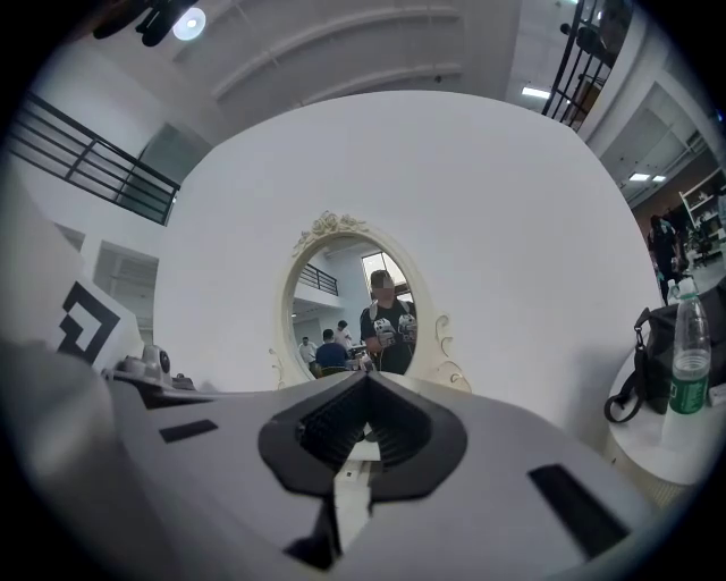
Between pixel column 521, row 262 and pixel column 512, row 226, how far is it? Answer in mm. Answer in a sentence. My estimate is 131 millimeters.
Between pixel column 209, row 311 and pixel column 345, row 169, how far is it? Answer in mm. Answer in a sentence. My estimate is 956 millimeters.
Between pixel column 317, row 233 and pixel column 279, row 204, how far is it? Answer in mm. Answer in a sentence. My estimate is 292 millimeters.
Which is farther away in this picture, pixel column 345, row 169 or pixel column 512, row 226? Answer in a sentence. Pixel column 345, row 169 is further away.
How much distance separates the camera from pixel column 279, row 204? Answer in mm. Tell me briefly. Roughly 683 millimeters from the viewpoint.
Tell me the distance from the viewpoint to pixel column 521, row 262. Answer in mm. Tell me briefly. 433 millimeters, roughly.
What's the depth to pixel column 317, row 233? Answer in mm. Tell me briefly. 593 millimeters.
